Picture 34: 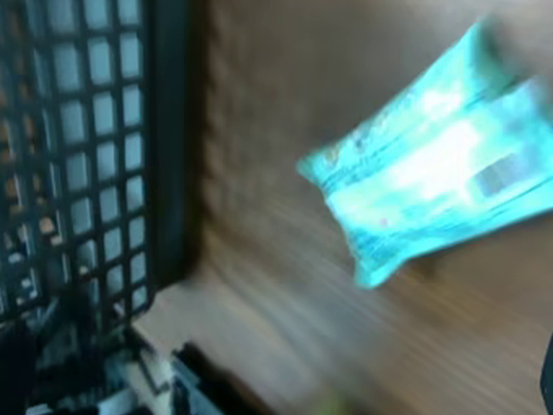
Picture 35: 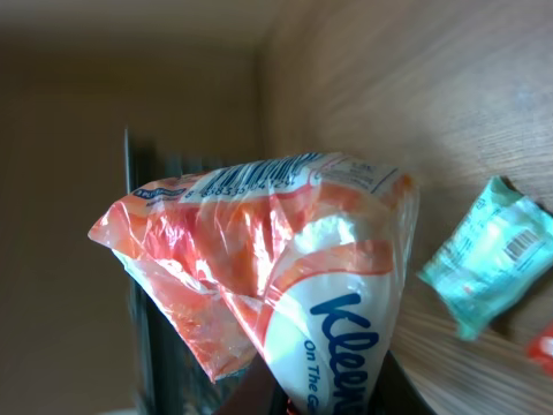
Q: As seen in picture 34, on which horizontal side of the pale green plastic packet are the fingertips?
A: Left
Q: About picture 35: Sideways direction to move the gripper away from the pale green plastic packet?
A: Left
